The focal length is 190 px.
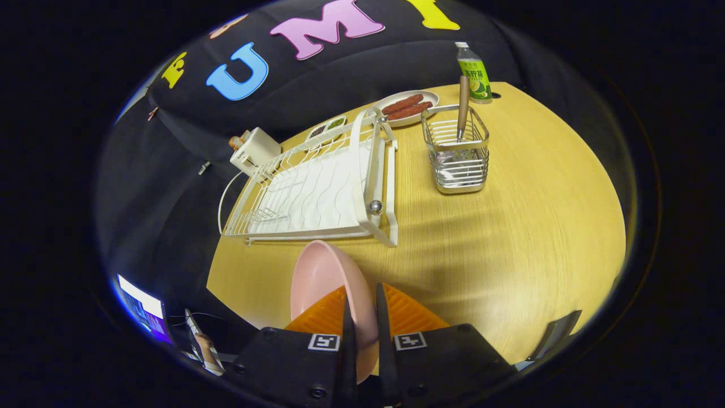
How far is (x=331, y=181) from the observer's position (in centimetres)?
37.4

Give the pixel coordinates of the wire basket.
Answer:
[458,153]

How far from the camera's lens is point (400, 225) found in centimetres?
24.5

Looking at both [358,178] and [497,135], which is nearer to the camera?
[358,178]

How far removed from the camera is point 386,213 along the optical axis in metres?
0.259

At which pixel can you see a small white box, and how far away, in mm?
(254, 151), 481 mm

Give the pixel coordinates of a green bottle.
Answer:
(474,73)

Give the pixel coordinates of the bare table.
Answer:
(538, 227)

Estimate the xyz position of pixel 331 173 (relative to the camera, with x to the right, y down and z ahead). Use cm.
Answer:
(-7.7, -9.5, 38.9)

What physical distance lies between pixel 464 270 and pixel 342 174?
0.971ft

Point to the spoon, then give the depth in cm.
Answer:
[463,107], 17.8 cm

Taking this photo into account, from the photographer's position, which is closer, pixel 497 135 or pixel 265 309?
pixel 497 135

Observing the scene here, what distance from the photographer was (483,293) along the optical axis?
14.5 cm

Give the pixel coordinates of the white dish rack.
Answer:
(316,187)

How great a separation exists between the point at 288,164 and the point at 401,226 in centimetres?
46.6

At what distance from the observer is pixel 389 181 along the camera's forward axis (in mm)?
287

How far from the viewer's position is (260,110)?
59.0 cm

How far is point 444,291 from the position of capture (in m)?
0.169

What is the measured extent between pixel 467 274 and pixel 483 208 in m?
0.095

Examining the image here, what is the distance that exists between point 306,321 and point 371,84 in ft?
2.450

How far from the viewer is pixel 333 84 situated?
52.3cm

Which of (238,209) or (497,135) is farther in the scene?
(238,209)

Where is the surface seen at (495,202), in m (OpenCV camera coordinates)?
(0.162, -0.014, 0.193)
